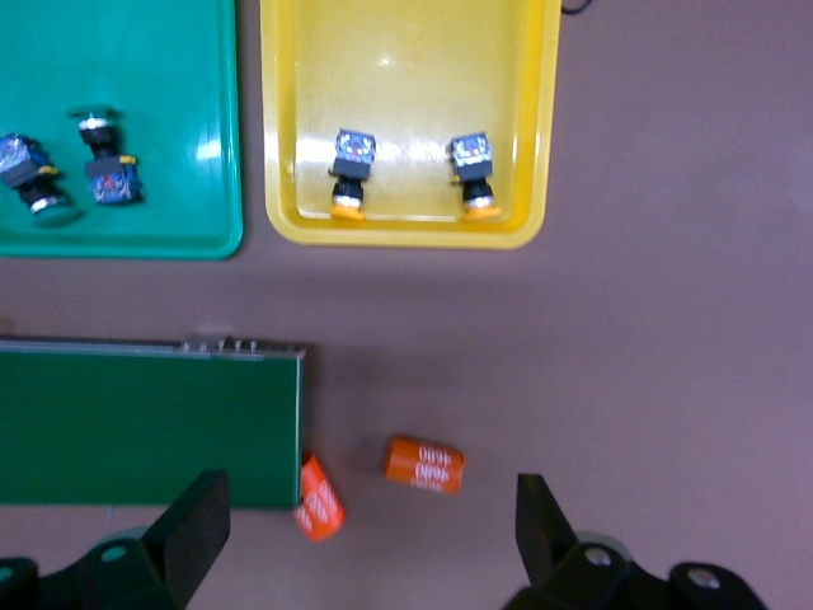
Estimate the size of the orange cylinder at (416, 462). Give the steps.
Physical span ≈ 8.2 cm
Edges: (385, 456), (461, 472)
Span in pixels = √((461 - 385)² + (472 - 456)²) = 78 px
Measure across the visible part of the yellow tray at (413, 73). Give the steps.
Physical span ≈ 26.5 cm
Edges: (264, 124), (550, 124)
Span in pixels = 550 - 264 = 286 px
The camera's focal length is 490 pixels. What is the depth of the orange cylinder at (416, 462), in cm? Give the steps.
Depth = focal length × physical span / span in pixels = 490 × 8.2 / 78 = 51.5 cm
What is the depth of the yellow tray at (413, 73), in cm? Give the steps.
Depth = focal length × physical span / span in pixels = 490 × 26.5 / 286 = 45.4 cm
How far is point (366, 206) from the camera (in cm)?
48.9
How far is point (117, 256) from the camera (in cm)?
46.0
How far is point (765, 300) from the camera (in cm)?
54.2
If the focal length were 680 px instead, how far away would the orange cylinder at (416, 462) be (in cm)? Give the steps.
Depth = focal length × physical span / span in pixels = 680 × 8.2 / 78 = 71.5 cm
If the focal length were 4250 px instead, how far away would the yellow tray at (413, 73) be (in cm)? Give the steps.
Depth = focal length × physical span / span in pixels = 4250 × 26.5 / 286 = 393.8 cm
